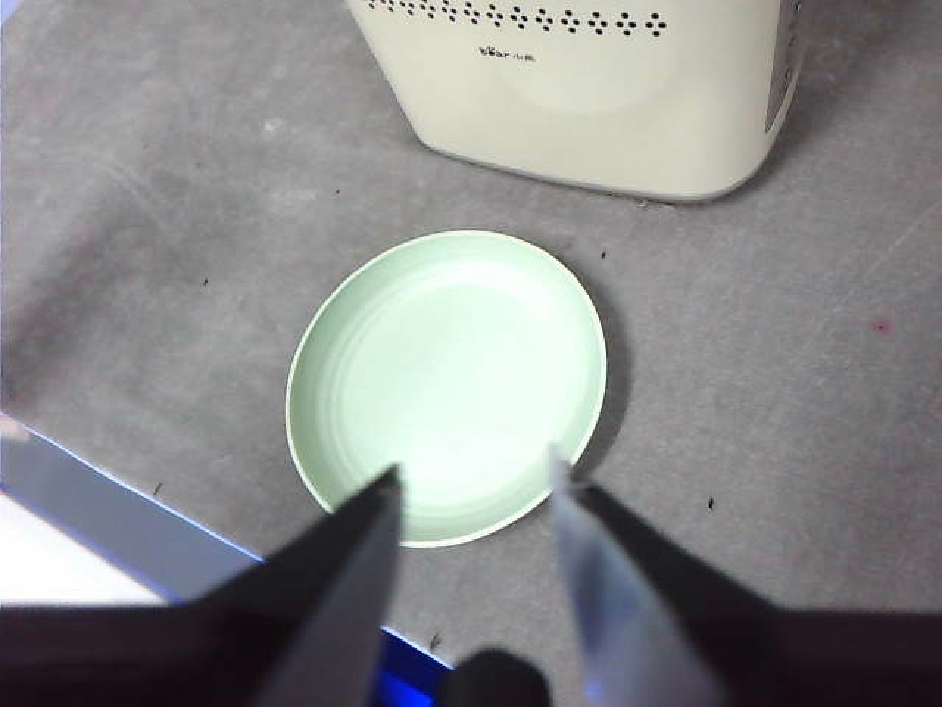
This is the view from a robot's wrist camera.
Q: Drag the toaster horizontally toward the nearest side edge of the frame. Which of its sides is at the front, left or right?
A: Right.
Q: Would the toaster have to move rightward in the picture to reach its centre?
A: No.
